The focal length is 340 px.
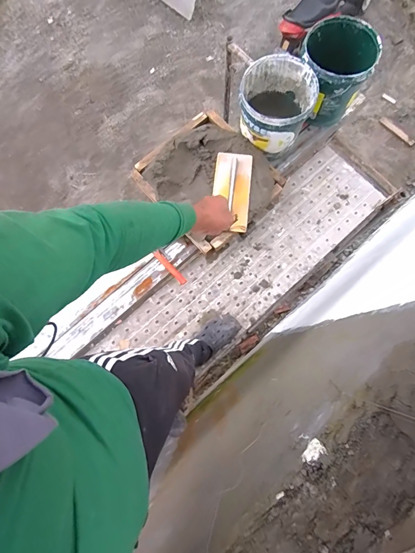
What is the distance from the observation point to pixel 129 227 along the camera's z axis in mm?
452

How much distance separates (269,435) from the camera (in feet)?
2.75

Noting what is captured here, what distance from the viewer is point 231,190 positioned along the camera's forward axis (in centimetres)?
142.1

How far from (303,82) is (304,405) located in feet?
4.16

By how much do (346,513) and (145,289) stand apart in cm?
109.0

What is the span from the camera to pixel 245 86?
1425mm

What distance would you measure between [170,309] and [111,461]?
112.4 centimetres

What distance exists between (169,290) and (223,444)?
66.3cm

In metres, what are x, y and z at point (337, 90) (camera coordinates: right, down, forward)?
(0.531, -0.759, 1.391)

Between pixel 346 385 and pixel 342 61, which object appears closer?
pixel 346 385

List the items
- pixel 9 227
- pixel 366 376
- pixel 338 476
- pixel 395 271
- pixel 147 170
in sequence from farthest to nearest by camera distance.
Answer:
1. pixel 395 271
2. pixel 147 170
3. pixel 366 376
4. pixel 338 476
5. pixel 9 227

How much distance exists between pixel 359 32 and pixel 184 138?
32.92 inches

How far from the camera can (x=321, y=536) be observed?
575 mm

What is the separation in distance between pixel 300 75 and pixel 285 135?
0.808 ft

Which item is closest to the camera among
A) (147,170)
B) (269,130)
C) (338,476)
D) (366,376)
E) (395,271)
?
(338,476)

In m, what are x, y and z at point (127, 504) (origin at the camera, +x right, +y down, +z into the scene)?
(-0.090, 0.258, 0.384)

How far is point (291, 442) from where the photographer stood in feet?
2.30

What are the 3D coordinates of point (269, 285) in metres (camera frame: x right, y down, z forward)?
(0.278, 0.040, 1.535)

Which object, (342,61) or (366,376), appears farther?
(342,61)

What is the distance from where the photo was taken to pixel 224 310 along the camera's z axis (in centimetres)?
150.7

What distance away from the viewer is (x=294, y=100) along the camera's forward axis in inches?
58.77

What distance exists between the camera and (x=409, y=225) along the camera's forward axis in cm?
187.1
